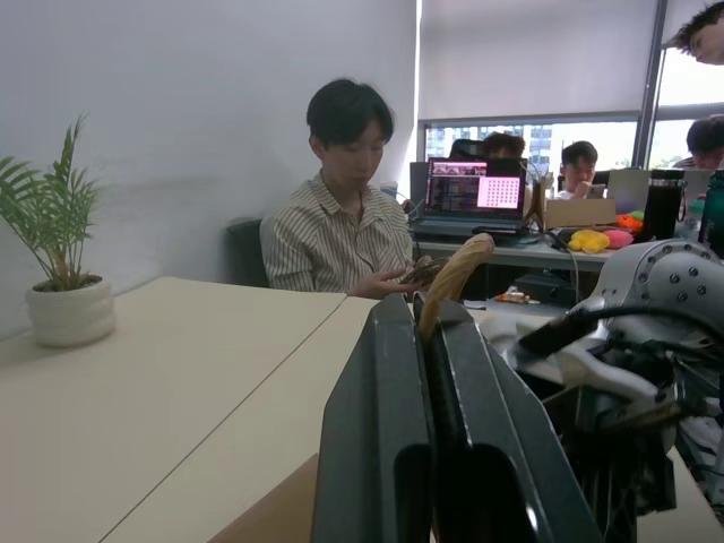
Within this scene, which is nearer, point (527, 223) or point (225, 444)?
point (225, 444)

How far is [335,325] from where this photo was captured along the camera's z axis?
2.355 feet

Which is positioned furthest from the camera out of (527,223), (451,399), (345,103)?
(527,223)

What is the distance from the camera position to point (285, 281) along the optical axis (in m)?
1.043

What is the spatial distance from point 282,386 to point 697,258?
0.425 metres

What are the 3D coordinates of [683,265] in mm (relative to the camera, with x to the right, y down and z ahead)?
(186, -5, 253)

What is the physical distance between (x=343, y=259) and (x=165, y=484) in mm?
731

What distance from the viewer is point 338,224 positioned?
105.6 centimetres

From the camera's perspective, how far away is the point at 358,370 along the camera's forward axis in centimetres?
7.1

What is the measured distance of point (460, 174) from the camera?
1.413 m

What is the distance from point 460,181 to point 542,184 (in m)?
0.243

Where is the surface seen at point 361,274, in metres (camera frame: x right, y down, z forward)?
(0.003, 0.001, 1.085)

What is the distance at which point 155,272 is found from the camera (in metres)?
0.983

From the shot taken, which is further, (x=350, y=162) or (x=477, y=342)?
(x=350, y=162)

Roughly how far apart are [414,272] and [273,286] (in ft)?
1.095

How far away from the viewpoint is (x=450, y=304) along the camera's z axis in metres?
0.082

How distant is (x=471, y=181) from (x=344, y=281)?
1.936 ft

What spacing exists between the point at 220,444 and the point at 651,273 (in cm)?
38.8

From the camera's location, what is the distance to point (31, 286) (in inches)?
27.53

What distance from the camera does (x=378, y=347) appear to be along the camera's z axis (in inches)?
2.78

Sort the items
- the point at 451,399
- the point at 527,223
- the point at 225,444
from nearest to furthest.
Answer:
the point at 451,399, the point at 225,444, the point at 527,223

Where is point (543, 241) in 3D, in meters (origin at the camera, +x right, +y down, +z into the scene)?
(0.519, -0.092, 1.260)
